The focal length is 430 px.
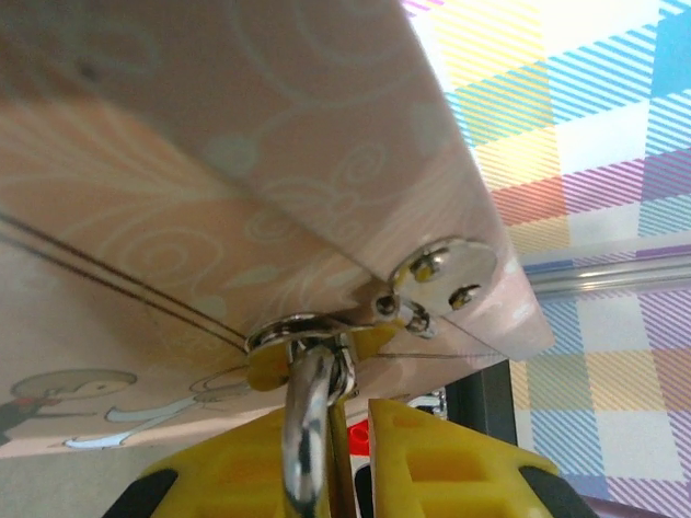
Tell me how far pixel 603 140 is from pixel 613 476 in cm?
44.9

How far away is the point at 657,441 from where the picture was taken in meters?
0.582

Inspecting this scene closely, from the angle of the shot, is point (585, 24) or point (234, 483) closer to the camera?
point (234, 483)

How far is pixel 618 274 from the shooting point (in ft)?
2.250

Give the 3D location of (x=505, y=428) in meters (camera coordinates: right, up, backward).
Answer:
(0.176, -0.187, -0.472)

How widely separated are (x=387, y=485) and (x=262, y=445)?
0.022 meters

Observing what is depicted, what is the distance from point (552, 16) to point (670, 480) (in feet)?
1.916

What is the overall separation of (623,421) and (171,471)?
0.719 m

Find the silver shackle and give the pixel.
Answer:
(307, 428)

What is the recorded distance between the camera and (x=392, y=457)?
66mm

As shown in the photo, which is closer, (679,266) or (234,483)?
(234,483)

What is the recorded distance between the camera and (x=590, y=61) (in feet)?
1.324

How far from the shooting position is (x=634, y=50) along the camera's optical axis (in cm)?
39.1

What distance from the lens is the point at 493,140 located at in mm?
495

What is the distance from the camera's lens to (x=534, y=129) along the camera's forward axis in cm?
47.8

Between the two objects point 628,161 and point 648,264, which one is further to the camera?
point 648,264

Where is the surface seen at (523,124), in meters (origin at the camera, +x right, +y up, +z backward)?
(0.196, 0.148, -0.472)

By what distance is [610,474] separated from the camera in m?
0.586
